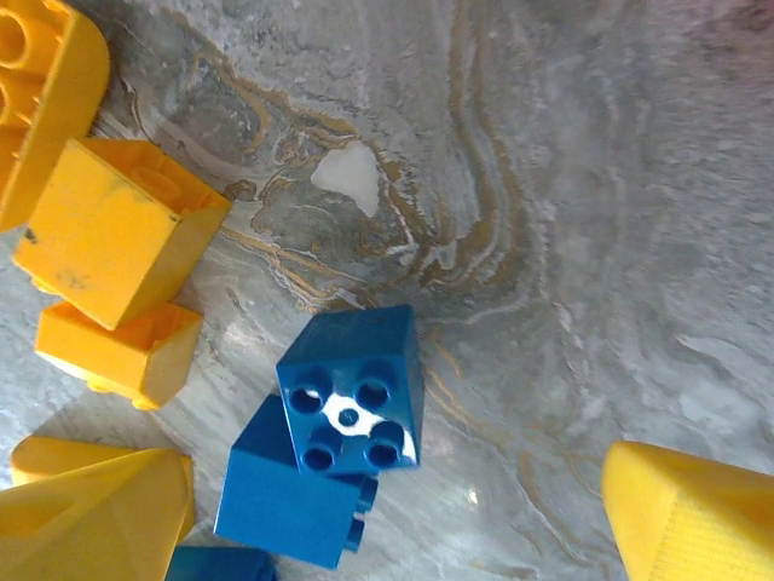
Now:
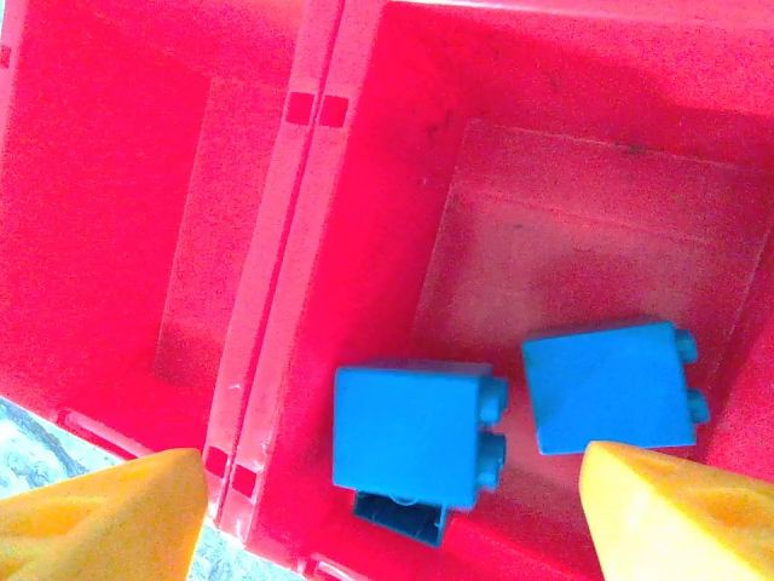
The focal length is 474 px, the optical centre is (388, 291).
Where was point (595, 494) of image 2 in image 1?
on the gripper
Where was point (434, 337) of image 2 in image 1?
out of view
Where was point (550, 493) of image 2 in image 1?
out of view
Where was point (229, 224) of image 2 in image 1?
out of view
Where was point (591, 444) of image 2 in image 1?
on the gripper
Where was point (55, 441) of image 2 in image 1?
out of view
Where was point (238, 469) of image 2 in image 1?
out of view
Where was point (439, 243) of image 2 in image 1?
out of view
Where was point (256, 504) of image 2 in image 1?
out of view
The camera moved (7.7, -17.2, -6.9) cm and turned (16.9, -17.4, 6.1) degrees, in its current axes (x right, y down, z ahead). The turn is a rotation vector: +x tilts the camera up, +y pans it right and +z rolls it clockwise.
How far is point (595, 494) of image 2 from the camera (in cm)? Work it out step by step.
In image 1: it moves with the camera, so can't triangulate
Estimated depth ≈ 8.8 cm
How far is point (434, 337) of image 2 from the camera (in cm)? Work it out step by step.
In image 1: out of view, so can't triangulate
Estimated depth ≈ 17.3 cm
